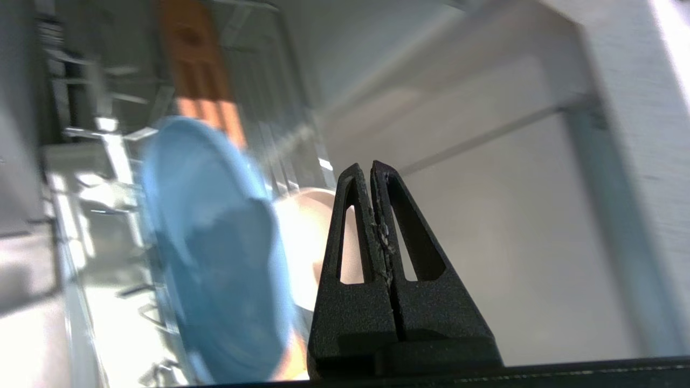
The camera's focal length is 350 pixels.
<question>How far is the surface at [667, 63] to the surface at [571, 48]? Tell me briefly.</question>
<answer>Roughly 7.3 cm in a straight line.</answer>
<question>How far is the surface at [571, 48] beyond the surface at [650, 126] as seen from the camera? Answer in a sentence.</question>
<answer>I'd say 5.2 cm.</answer>
<question>What's the range from the camera to the surface at [675, 94]? Answer in a sentence.</question>
<answer>I'd say 22.1 cm.</answer>
<question>Distance of the surface at [648, 27] from the lens? Answer in a sentence.</question>
<answer>It's roughly 23.1 cm from the lens.</answer>
